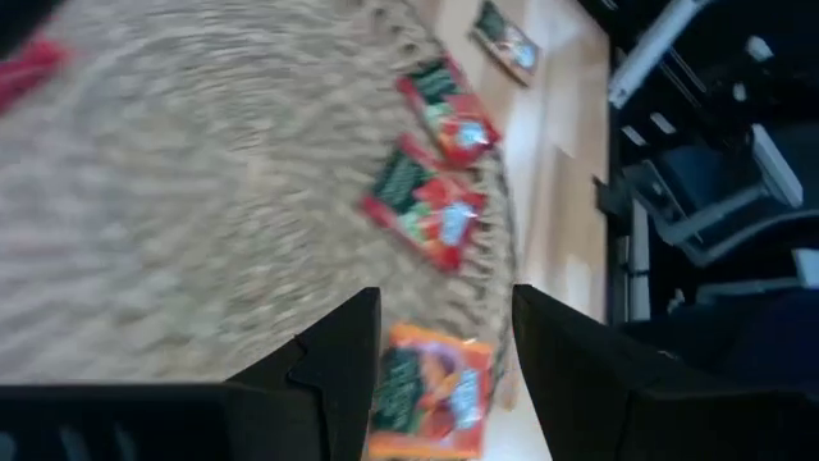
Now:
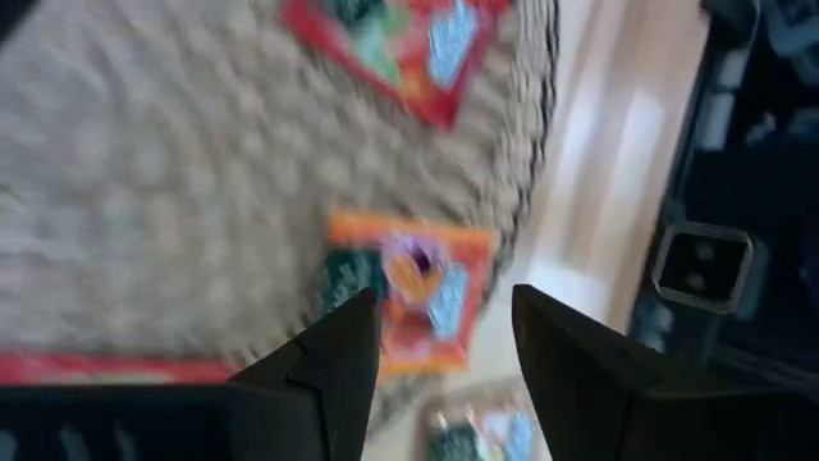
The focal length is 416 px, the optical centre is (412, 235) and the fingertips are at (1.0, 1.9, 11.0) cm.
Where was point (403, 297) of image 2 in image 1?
[434, 393]
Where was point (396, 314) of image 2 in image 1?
[429, 406]
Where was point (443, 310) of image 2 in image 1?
[461, 405]
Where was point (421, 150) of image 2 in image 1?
[439, 288]
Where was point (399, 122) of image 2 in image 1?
[426, 270]
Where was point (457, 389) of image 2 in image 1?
out of view
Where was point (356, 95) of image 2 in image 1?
[400, 253]
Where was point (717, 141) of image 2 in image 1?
[644, 312]
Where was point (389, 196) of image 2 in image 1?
[420, 319]
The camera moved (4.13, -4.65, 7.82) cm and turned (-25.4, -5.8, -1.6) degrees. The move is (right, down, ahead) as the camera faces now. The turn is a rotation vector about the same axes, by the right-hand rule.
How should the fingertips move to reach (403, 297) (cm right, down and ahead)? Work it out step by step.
In image 1: (434, 393)
Lens distortion: small
With the camera's turn undone = (434, 393) rotated by (25.4, 5.8, 1.6) degrees = (473, 203)
Shift in y = 203 - 297 = -94 px
Pixels from centre = 203 - 235 = -32 px
Depth = (focal length * move down - pixels from centre * move ahead) / shift = (416 * (-4.65) - (-32) * 7.82) / (-94) = (-1934.4 - (-250.24)) / (-94) = -1684.16 / (-94) = 17.9 cm
Right of the camera = (x - centre x) * depth / focal length = (403 - 412) * 17.9 / 416 = -0.4 cm
Down from the camera = (y - centre y) * depth / focal length = (297 - 235) * 17.9 / 416 = 2.7 cm
Offset = (right, down, depth) - fingertips = (-0.4, 2.7, 17.9) - (1.0, 1.9, 11.0) = (-1.4, 0.8, 6.9) cm
Would closing now pinch that exact spot? no
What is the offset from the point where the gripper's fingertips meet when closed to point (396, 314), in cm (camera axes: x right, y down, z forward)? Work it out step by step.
In image 1: (429, 406)
Lens distortion: small
With the camera's turn undone = (429, 406) rotated by (25.4, 5.8, 1.6) degrees = (467, 214)
Shift in y = 214 - 314 = -100 px
Pixels from centre = 214 - 235 = -21 px
Depth = (focal length * move down - pixels from centre * move ahead) / shift = (416 * (-4.65) - (-21) * 7.82) / (-100) = (-1934.4 - (-164.22)) / (-100) = -1770.18 / (-100) = 17.7 cm
Right of the camera = (x - centre x) * depth / focal length = (396 - 412) * 17.7 / 416 = -0.7 cm
Down from the camera = (y - centre y) * depth / focal length = (314 - 235) * 17.7 / 416 = 3.4 cm
Offset = (right, down, depth) - fingertips = (-0.7, 3.4, 17.7) - (1.0, 1.9, 11.0) = (-1.7, 1.5, 6.7) cm
Would closing now pinch that exact spot? no
